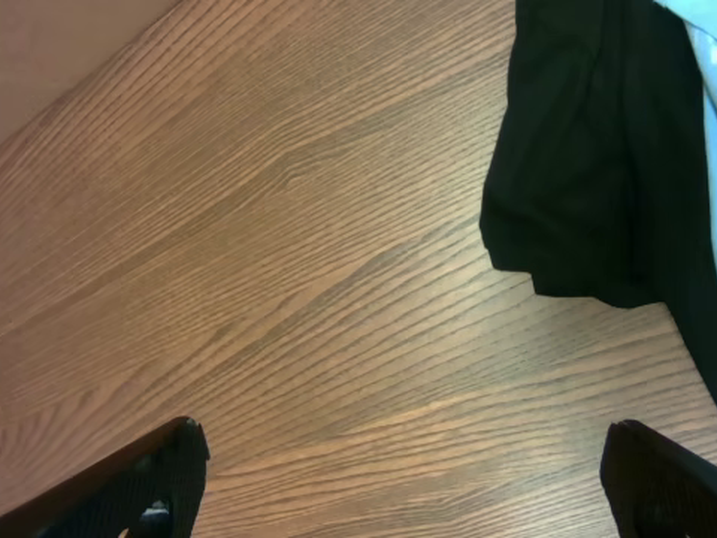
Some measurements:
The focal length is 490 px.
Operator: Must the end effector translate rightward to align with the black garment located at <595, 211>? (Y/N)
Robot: Y
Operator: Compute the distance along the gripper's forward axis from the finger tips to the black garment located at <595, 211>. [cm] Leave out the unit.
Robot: 21
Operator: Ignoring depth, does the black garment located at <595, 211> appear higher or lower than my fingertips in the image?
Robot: higher
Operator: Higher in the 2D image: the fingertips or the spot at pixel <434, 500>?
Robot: the fingertips
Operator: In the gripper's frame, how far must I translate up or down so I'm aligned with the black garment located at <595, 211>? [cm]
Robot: down: 2
